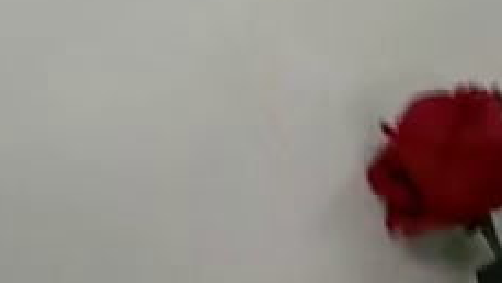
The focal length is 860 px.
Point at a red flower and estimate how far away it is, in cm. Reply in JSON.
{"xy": [463, 156], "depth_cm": 40.0}
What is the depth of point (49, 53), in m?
0.394
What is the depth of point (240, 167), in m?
0.414
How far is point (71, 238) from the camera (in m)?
0.360
